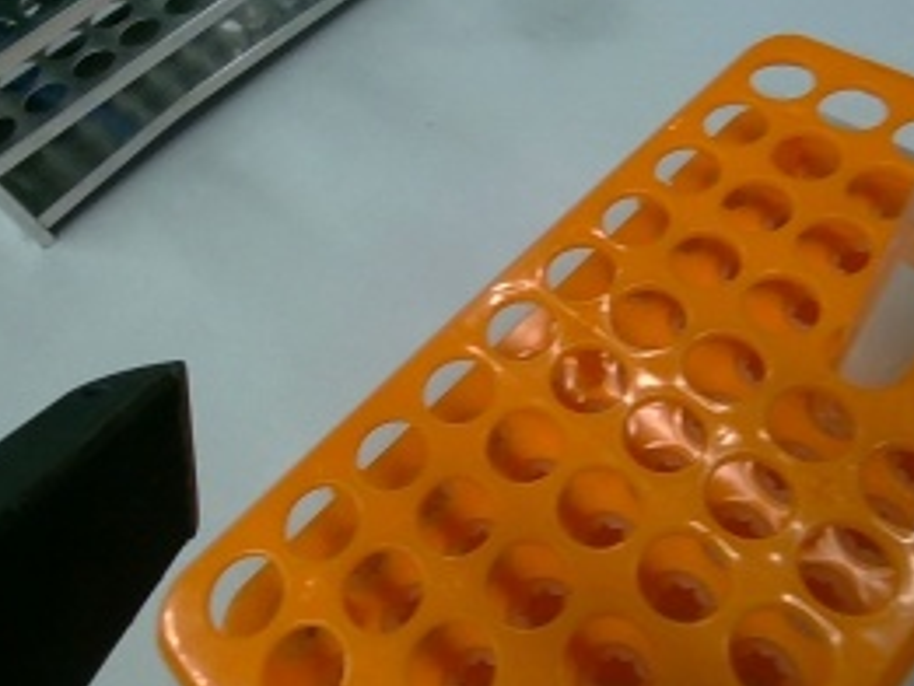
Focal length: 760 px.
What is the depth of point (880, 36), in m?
0.291
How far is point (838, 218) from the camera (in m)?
0.192
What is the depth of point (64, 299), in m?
0.299
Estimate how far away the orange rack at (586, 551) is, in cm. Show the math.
Actual span ≈ 12.4 cm
Edge pixels: (515, 260), (904, 678)
Span in the image = √((904 − 515)² + (678 − 260)²) = 571 px
Depth = focal length × actual span / span in the image = 760 × 12.4 / 571 = 16.5 cm
